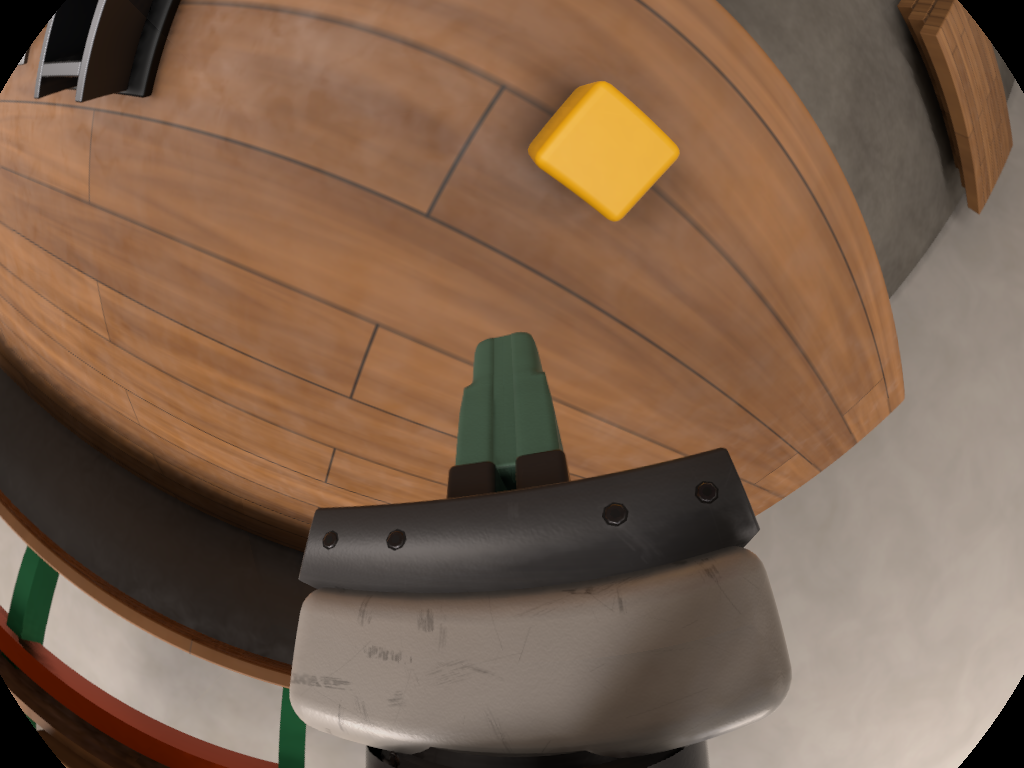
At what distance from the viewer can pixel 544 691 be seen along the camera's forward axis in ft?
0.127

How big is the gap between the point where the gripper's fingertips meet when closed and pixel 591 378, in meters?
0.202

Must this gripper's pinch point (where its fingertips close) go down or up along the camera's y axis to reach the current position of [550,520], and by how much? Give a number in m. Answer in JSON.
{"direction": "down", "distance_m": 0.028}

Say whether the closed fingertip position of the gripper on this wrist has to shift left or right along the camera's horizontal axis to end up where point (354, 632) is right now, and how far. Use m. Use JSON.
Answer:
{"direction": "left", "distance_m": 0.031}

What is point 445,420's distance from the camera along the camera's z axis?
13.94 inches

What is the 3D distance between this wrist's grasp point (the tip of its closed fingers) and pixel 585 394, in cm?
21.5

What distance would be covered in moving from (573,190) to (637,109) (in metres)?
0.055

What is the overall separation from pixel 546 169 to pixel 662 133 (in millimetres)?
63

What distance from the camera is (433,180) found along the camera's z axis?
0.197 metres

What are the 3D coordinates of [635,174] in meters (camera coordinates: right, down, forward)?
(0.062, -0.105, 0.149)

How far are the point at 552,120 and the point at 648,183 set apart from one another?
0.064 meters

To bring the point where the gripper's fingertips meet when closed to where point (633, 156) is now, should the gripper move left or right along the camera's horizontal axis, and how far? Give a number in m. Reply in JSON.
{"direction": "right", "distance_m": 0.058}

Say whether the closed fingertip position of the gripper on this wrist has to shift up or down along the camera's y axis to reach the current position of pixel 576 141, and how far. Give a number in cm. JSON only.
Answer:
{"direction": "up", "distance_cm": 11.1}

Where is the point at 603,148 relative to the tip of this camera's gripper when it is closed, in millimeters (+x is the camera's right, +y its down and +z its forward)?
(43, -110, 9)

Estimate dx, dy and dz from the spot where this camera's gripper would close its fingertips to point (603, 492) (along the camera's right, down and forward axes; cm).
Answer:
(1.6, 2.3, -6.9)

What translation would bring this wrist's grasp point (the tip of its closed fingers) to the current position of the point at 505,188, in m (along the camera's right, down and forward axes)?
(-0.005, -0.121, 0.072)

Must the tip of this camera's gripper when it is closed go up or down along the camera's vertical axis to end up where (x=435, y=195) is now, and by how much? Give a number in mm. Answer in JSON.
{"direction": "up", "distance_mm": 119}

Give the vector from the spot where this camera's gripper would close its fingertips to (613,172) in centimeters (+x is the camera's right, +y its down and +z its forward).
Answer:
(4.9, -10.1, 1.8)

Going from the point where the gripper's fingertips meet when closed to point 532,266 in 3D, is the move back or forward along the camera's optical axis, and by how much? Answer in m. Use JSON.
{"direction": "forward", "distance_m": 0.112}

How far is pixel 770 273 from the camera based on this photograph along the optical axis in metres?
0.241
